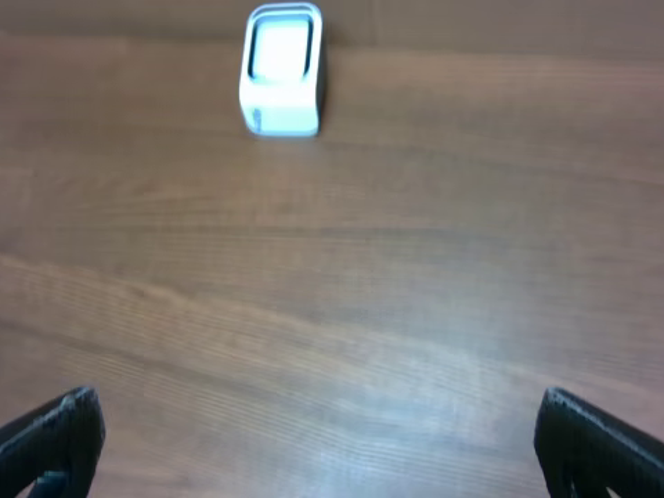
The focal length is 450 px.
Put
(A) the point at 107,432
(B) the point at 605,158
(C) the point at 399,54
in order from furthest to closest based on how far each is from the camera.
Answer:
(C) the point at 399,54
(B) the point at 605,158
(A) the point at 107,432

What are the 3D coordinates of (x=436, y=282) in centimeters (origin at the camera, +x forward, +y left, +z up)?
(43.1, -9.9, -3.2)

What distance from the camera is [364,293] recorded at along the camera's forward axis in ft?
1.43

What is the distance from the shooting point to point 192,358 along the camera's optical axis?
0.43 meters

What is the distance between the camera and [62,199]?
548 millimetres

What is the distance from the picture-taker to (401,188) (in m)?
0.48

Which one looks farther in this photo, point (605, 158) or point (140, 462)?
point (605, 158)

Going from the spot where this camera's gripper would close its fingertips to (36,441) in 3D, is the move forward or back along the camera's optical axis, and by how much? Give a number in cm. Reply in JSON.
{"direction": "back", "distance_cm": 2.2}

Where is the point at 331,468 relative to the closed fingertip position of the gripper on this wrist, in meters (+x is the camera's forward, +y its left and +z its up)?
(0.278, -0.003, -0.148)

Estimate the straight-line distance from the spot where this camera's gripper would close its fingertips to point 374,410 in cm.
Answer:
31.5

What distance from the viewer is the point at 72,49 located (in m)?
0.69

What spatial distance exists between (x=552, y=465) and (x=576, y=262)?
1.244 feet

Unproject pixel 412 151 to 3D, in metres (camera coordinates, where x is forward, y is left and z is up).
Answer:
(0.503, -0.090, 0.109)

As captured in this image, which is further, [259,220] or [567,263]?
[259,220]

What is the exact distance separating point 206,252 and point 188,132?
0.594 feet

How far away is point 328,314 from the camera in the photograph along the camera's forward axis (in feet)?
1.42

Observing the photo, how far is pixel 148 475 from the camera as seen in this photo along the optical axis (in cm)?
39.0

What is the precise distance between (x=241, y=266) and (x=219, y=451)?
17.9 cm

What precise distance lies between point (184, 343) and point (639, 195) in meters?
0.47

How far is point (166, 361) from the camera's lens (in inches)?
17.11

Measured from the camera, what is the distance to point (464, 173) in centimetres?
48.0

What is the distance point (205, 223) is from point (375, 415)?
27.4 cm

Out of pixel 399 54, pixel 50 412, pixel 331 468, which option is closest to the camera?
pixel 50 412

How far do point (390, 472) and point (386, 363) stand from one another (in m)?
0.09

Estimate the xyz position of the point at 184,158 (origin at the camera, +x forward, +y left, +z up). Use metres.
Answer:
(0.549, 0.183, 0.112)

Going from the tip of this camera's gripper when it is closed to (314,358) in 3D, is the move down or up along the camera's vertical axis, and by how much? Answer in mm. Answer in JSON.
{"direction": "down", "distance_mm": 67}

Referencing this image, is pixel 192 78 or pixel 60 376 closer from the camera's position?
pixel 60 376
